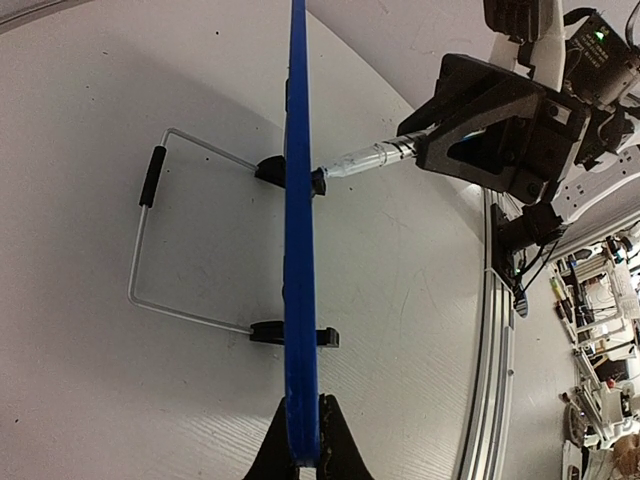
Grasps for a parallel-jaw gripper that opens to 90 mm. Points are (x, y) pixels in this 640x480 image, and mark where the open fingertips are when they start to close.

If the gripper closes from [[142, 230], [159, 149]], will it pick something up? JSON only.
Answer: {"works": true}

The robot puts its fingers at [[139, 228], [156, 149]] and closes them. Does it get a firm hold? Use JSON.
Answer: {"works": true}

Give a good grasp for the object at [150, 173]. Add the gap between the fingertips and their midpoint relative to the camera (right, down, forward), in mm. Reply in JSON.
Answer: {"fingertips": [[130, 180], [167, 191]], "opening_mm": 32, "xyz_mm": [-129, -38, 248]}

